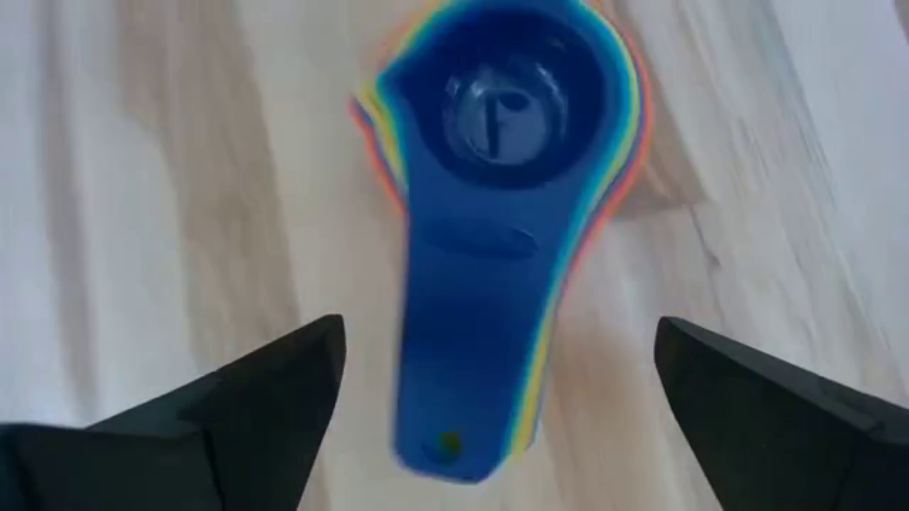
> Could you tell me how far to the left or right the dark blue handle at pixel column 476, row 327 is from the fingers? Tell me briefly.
Estimate: 0.7 centimetres to the left.
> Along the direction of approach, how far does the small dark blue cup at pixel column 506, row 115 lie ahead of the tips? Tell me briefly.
I'd say 3.1 centimetres.
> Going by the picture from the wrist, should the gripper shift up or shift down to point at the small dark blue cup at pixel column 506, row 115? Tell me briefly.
Up, in the camera frame.
